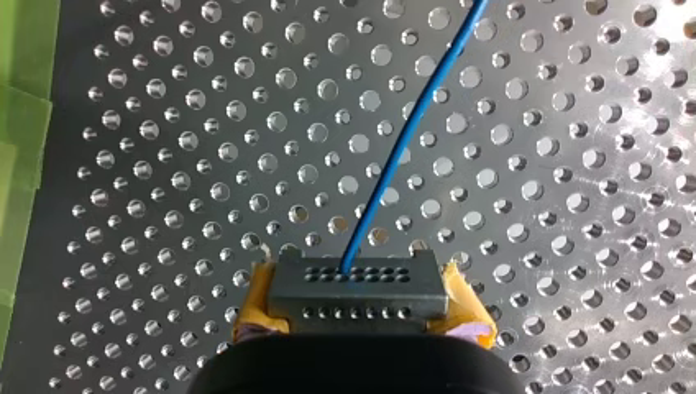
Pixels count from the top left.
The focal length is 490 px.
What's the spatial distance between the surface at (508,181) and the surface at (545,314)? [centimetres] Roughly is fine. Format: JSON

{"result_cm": 7}

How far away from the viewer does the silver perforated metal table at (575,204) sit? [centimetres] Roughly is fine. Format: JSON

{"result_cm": 22}

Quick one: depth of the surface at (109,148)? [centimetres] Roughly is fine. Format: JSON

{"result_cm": 24}

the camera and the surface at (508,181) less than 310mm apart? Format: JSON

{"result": true}

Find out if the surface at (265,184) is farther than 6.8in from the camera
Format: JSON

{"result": true}

